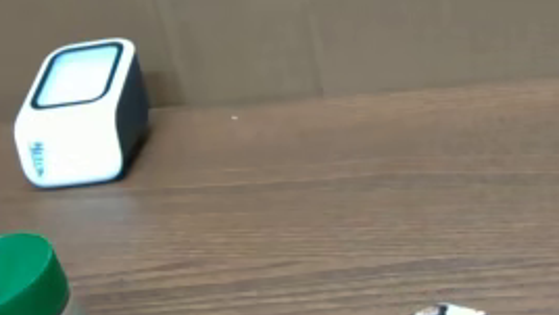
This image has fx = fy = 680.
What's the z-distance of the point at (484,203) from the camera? 44.3 cm
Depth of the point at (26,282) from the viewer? 31.6 cm
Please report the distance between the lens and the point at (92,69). 60.2 cm
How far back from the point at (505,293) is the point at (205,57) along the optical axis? 30.7 cm
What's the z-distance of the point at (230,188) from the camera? 52.9 cm
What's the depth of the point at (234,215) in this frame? 49.4 cm
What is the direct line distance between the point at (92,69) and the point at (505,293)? 40.1 cm
